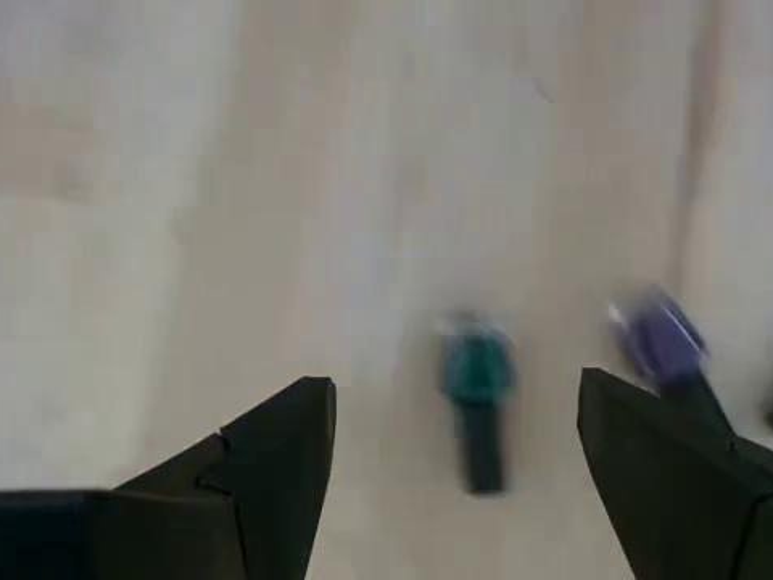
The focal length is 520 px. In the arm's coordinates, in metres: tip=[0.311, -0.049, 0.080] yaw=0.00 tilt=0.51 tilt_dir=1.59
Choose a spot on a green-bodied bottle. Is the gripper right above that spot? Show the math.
Green-bodied bottle: pixel (477, 393)
Where the gripper would land: (437, 383)
Offset right in the image ≈ 0.014 m
Offset up in the image ≈ -0.004 m
Image right, in the arm's axes = (cos(yaw), sin(yaw)) = (cos(0.00), sin(0.00)) = (1.000, 0.000)
Image up, in the arm's axes = (-sin(yaw), cos(yaw)) = (0.000, 1.000)
Move = offset right × image right + offset up × image up = 0.014 × (1.000, 0.000) + (-0.004) × (0.000, 1.000) = (0.014, -0.004) m
New position = tip + move = (0.311, -0.049) + (0.014, -0.004) = (0.325, -0.053) m
Distance to move = √(0.014² + (-0.004)²) = 0.015 m
Lined up (within 0.02 m)? 0.015 < 0.02, so yes
